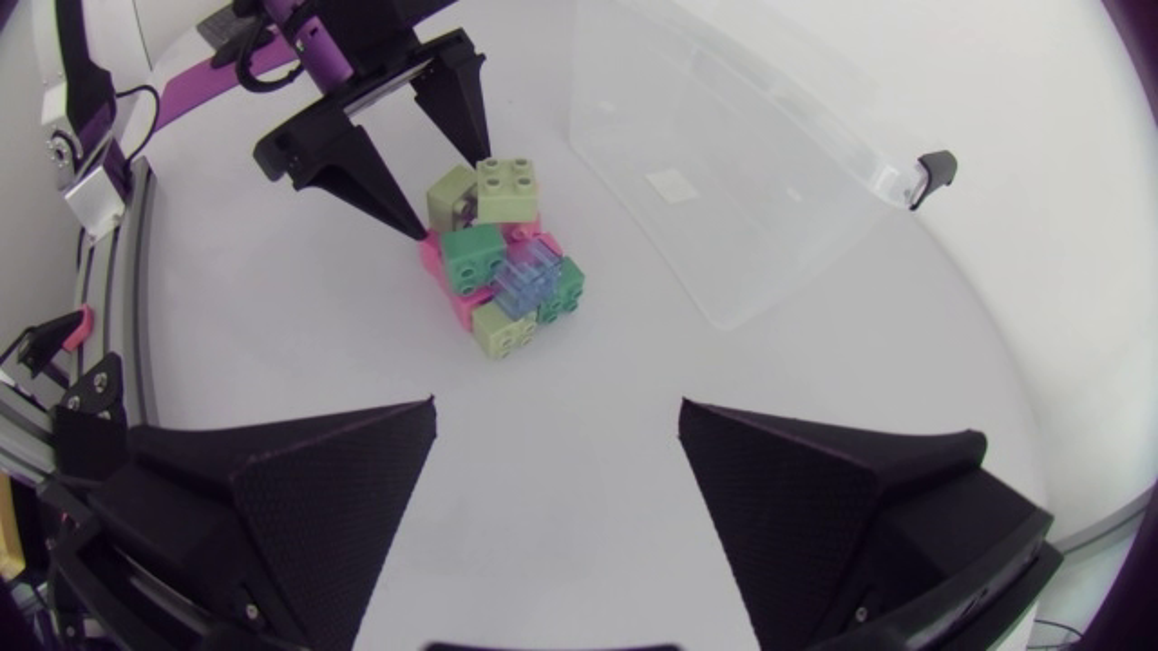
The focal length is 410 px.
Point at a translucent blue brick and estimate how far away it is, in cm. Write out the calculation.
Position in the image: (525, 286)
Edges: (498, 304), (551, 251)
Size in pixels = sqrt((551 - 498)^2 + (304 - 251)^2) = 75 px
True size ≈ 4.0 cm
Distance from the camera = focal length * true size / size in pixels = 410 * 4.0 / 75 = 21.9 cm
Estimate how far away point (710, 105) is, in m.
0.197
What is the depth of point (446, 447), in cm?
21.0
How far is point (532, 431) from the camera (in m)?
0.223
